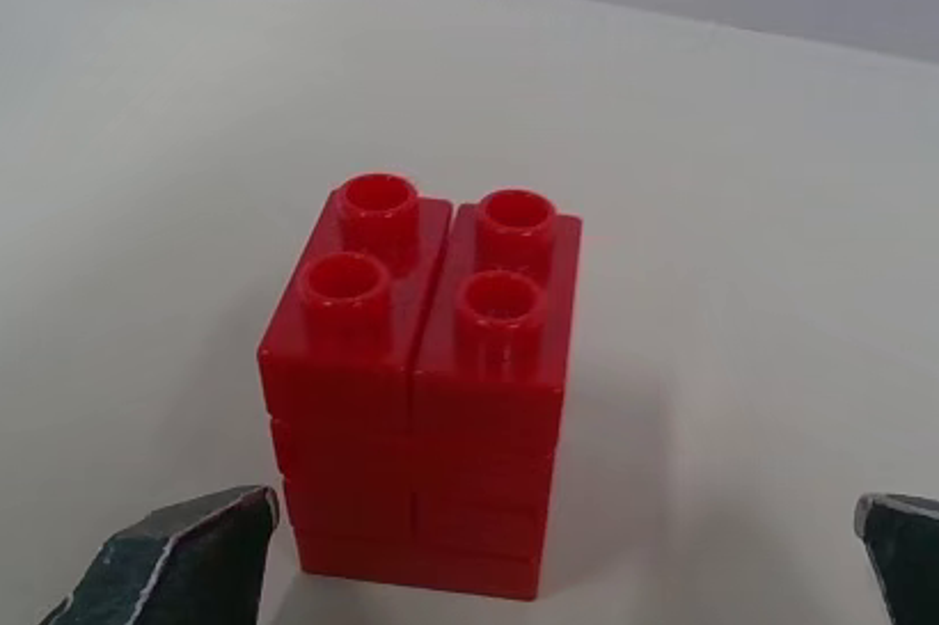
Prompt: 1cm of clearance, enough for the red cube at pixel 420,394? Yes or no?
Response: no

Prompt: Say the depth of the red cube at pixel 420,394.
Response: 9.3cm

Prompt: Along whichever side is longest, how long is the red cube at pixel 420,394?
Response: 4.8cm

